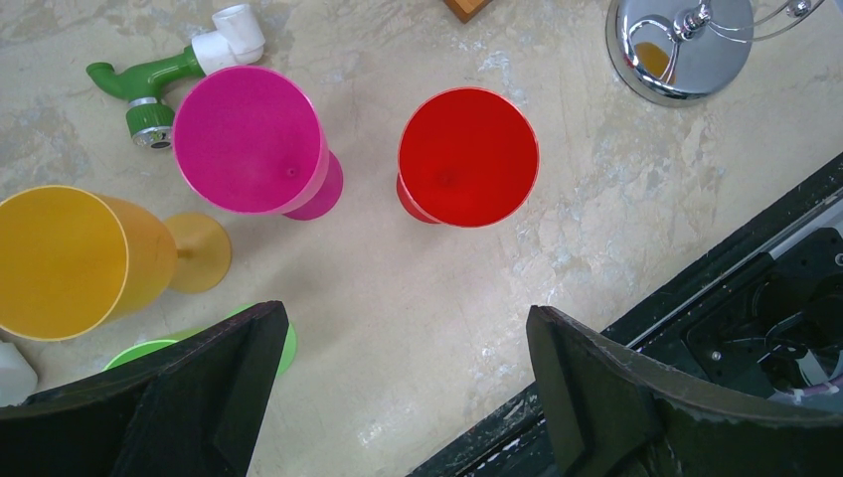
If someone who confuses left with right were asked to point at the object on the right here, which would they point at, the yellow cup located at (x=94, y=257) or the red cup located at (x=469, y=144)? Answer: The yellow cup.
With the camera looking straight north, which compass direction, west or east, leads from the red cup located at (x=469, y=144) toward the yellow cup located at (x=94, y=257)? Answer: West.
